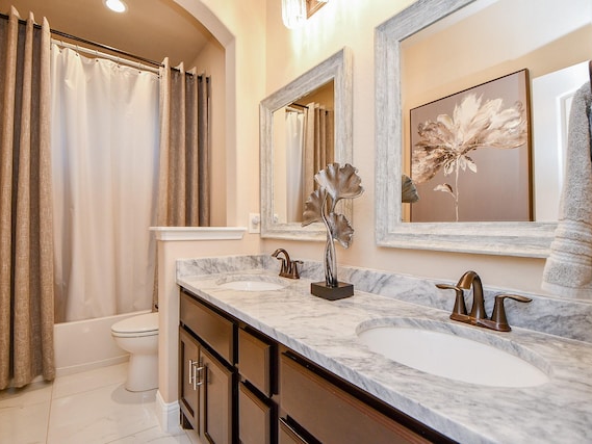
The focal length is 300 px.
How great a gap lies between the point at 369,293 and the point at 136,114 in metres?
2.26

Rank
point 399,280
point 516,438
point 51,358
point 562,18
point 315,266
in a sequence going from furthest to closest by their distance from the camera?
point 51,358, point 315,266, point 399,280, point 562,18, point 516,438

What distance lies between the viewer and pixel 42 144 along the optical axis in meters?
1.90

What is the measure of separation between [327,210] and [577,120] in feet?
3.30

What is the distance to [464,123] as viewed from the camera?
1.00m

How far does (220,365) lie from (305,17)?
5.59 feet

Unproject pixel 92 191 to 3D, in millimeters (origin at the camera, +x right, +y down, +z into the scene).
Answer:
(-1532, -225, 2217)

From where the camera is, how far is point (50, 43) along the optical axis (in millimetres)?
2003

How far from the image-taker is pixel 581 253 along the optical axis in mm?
500

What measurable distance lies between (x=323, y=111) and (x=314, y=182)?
36cm

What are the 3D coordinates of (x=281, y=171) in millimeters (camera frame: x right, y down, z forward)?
(-90, -305, 1814)

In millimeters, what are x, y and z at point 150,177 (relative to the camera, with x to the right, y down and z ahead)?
(-1189, -363, 2424)

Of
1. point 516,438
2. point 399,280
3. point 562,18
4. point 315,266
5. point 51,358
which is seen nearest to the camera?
point 516,438

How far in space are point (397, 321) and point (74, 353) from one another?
2340 millimetres

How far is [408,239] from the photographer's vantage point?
3.66ft

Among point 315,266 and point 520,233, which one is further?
point 315,266

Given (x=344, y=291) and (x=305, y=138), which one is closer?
(x=344, y=291)

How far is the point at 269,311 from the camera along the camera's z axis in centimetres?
99

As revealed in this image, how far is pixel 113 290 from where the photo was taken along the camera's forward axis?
230 centimetres

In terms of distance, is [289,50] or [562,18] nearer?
[562,18]

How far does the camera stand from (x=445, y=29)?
105 centimetres

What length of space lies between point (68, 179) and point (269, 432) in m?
2.23

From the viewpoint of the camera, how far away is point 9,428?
1.53m
